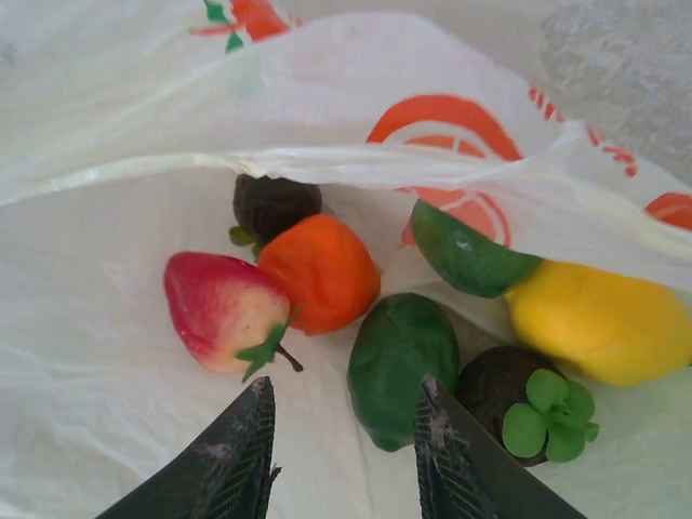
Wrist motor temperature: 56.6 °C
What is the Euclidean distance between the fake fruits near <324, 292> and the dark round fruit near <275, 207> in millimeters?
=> They're about 71mm apart.
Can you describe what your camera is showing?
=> My gripper's dark, textured fingers are over a white plastic bag with printed fruit designs, which holds several colorful fruits that look artificial.
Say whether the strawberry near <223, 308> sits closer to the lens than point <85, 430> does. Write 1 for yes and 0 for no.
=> 1
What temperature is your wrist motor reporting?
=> My wrist motor is reporting 56.6 °C.
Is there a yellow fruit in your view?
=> Yes, on the right.
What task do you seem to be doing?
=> I seem to be reaching into a plastic bag to pick up a piece of fruit, or having just put one in.
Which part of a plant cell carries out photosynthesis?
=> The chloroplast.
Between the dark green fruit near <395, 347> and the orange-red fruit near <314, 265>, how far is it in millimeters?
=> It comes to 65mm.
